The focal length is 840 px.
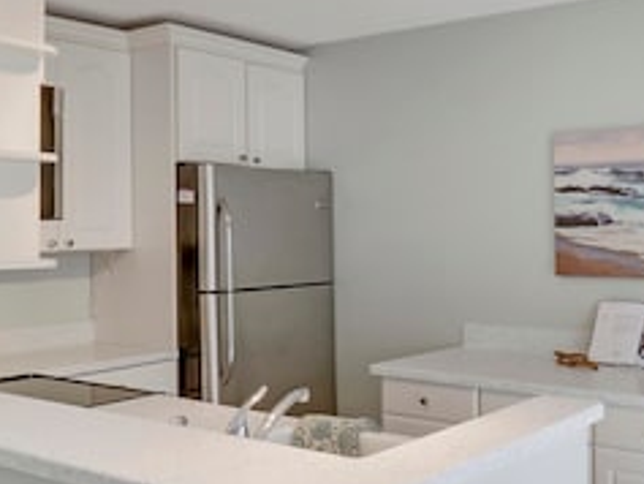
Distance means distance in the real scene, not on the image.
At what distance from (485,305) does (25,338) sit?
1.90m

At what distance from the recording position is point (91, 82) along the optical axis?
3783 millimetres

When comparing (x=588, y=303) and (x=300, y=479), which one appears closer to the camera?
(x=300, y=479)

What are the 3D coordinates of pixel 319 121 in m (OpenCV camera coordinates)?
(0.01, -0.59, 4.25)

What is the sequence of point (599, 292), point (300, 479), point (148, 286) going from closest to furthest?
1. point (300, 479)
2. point (599, 292)
3. point (148, 286)

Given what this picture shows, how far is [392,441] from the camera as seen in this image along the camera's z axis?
180 cm

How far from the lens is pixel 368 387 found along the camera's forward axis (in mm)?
4041

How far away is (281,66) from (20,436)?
9.00 ft

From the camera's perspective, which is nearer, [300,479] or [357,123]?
[300,479]

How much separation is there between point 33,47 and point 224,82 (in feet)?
4.83

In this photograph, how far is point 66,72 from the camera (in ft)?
12.2

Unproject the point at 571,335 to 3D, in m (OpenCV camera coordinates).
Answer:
(1.01, 0.38, 3.28)

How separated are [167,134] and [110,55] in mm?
428

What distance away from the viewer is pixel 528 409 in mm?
1713

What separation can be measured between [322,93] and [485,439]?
294cm

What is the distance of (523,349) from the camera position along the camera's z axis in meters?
3.44

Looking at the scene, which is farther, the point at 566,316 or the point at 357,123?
the point at 357,123

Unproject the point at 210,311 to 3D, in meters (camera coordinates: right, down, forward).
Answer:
(-0.42, 0.28, 3.61)

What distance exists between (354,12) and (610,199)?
4.32ft

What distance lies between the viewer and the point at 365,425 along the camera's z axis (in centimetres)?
190

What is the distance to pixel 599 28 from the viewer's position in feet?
10.5

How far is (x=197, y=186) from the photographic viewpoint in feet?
12.0

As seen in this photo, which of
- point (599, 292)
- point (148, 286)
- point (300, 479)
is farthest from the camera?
point (148, 286)
